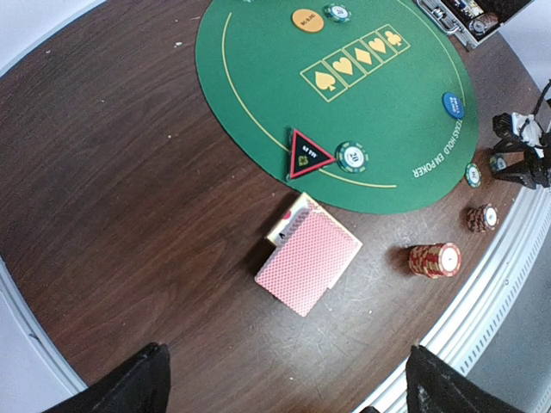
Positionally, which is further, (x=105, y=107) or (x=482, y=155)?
(x=482, y=155)

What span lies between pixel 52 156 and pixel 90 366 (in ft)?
0.851

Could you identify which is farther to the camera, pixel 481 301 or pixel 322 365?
pixel 481 301

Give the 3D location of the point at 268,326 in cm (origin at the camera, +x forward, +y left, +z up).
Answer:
(30.8, 1.6, -12.5)

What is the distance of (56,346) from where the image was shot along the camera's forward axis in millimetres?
250

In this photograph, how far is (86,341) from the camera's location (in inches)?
10.28

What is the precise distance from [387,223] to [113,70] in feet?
1.360

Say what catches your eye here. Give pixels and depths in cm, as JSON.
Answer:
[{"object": "pink-backed cards", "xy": [307, 258], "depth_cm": 29.0}]

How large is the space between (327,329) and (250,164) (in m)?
0.212

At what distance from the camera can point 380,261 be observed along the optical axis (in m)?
0.345

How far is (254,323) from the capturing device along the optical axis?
30.5 cm

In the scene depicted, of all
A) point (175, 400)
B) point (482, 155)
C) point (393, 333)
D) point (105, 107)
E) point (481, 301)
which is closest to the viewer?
point (175, 400)

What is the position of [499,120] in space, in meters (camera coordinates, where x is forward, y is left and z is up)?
(0.320, -0.311, 0.135)

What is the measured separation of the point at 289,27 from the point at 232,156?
0.221 meters

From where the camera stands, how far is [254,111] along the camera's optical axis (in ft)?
1.099

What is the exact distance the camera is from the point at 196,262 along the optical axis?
302 millimetres

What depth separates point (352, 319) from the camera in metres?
0.329

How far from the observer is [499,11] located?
0.455m
